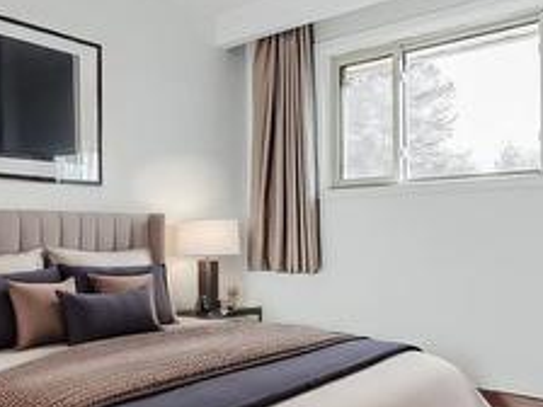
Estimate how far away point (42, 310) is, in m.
2.439
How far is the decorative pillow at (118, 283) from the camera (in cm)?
280.1
